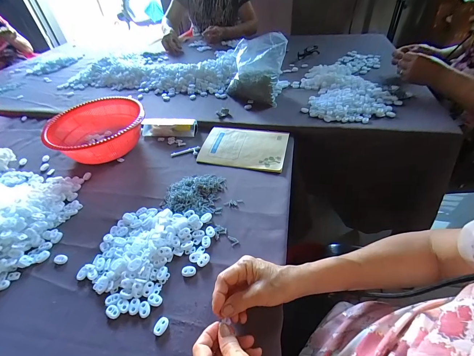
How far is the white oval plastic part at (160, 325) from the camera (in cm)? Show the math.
Edge pixels: (166, 317), (155, 335)
Actual size ≈ 2.9 cm
Size in the image = √((166 - 155)² + (335 - 317)²) = 21 px
Focal length ≈ 240 px
Distance from the camera = focal length × actual size / size in the image = 240 × 2.9 / 21 = 33.1 cm
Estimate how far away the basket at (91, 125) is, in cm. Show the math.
Edge pixels: (41, 140), (144, 112)
Actual size ≈ 27.9 cm
Size in the image = √((144 - 41)² + (140 - 112)²) = 107 px
Distance from the camera = focal length × actual size / size in the image = 240 × 27.9 / 107 = 62.6 cm
